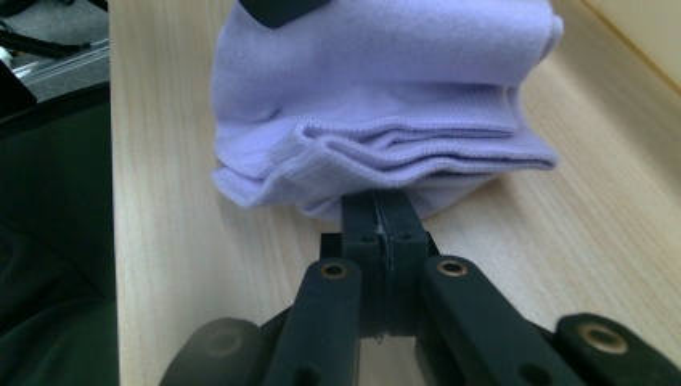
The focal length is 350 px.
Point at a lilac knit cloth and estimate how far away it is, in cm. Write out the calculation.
Position in the image: (367, 102)
Edges: (214, 109), (521, 109)
Size in the image = 521 - 214 = 307 px
Real size: about 8.7 cm
Depth = focal length * real size / size in the image = 350 * 8.7 / 307 = 9.9 cm
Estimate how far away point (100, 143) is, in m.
0.281
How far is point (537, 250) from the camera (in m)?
0.106
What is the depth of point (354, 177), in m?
0.085
